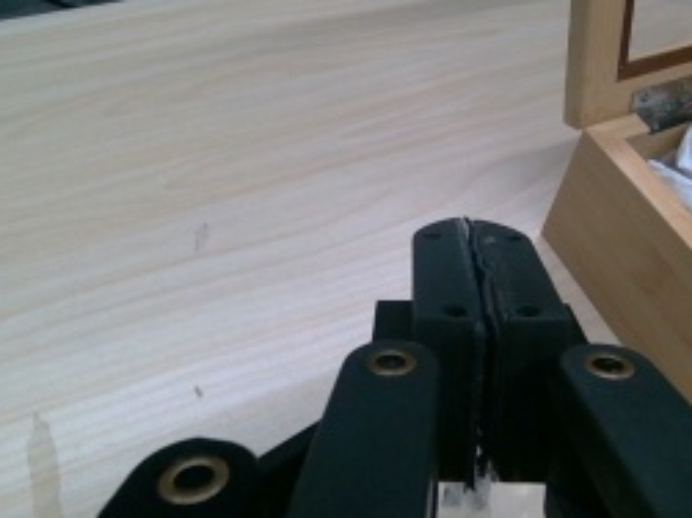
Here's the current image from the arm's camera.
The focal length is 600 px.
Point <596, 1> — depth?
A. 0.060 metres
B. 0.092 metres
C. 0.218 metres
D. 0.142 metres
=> C.
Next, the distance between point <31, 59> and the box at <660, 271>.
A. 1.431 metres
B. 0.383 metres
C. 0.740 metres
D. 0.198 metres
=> B.
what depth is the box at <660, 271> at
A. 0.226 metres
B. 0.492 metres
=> A.
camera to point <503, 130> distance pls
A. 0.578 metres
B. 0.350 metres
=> B.
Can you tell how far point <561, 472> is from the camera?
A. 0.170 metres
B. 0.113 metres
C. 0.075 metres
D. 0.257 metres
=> C.
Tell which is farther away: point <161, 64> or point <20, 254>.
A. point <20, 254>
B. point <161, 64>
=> B.
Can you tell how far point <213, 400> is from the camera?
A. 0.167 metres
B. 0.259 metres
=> B.
